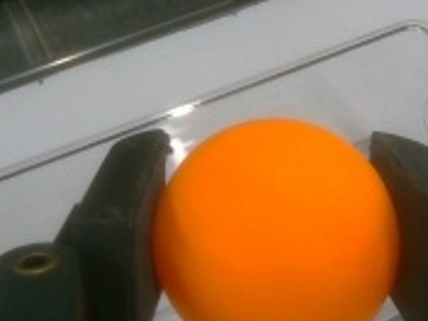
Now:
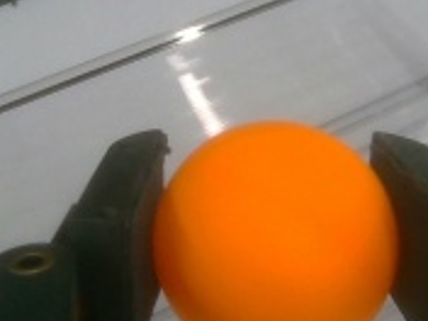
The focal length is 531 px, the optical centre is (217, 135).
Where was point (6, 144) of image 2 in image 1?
[37, 191]
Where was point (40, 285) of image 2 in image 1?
on the gripper
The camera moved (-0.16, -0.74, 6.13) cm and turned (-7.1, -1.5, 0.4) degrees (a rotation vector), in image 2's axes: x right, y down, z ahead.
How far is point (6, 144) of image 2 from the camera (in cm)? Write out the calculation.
In image 1: (37, 191)
Lens distortion: small
Without the rotation = (37, 191) rotated by (7.1, 1.5, -0.4) degrees = (53, 126)
Shift in x = 53 - 6 = 47 px
Pixels from centre = 53 - 217 = -164 px
Depth = (focal length * move right - pixels from centre * move ahead) / shift = (531 * (-0.16) - (-164) * 6.13) / 47 = (-84.96 - (-1005.32)) / 47 = 920.36 / 47 = 19.6 cm
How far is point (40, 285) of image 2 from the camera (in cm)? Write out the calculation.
In image 1: it moves with the camera, so can't triangulate
Estimated depth: about 6.1 cm
